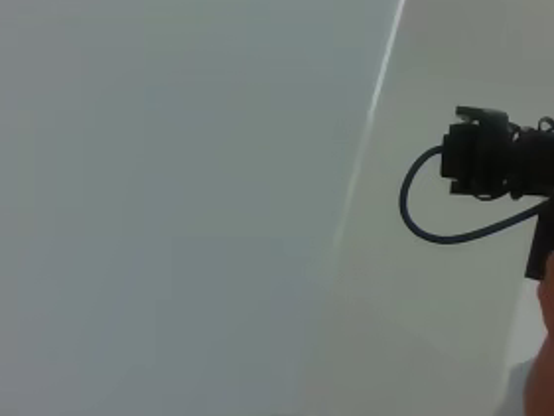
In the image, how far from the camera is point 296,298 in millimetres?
800

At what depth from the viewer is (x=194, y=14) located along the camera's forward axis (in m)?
0.844

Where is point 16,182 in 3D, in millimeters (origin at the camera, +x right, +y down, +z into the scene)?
(-174, -17, 799)

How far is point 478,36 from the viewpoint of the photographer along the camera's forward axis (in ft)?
7.057

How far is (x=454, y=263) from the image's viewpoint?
1996mm

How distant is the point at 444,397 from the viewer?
6.312 feet

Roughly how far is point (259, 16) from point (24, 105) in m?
0.175

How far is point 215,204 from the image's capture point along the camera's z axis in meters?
0.810

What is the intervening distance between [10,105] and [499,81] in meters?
1.431

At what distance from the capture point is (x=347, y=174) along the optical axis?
0.829m

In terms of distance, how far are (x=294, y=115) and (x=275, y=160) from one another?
0.119 ft

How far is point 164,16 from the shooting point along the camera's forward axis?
841mm

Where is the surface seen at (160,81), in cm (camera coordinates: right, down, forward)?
(-8.0, -8.7, 82.9)

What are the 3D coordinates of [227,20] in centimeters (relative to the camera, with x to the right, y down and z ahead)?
(-3.5, -13.2, 84.6)

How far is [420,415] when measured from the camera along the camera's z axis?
1912 mm

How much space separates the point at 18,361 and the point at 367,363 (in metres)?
1.215

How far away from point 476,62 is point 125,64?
1.390 m

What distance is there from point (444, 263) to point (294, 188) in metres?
1.210
